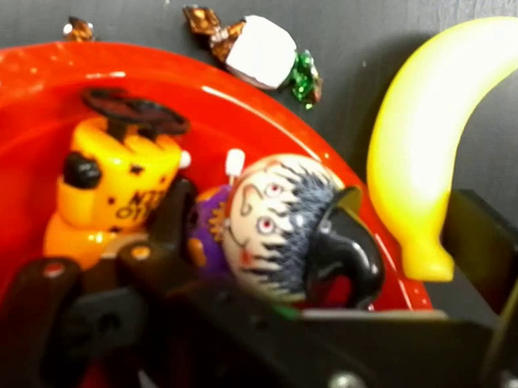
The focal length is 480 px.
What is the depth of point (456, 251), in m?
0.152
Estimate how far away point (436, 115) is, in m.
0.162
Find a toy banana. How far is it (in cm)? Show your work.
Pixel: (421, 137)
Opposite edges: (398, 241), (480, 18)
Apparent span = √((480 - 398)² + (241 - 18)²) = 238 px
Actual span ≈ 8.5 cm
Distance = focal length × actual span / apparent span = 480 × 8.5 / 238 = 17.1 cm
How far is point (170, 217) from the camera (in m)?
0.134
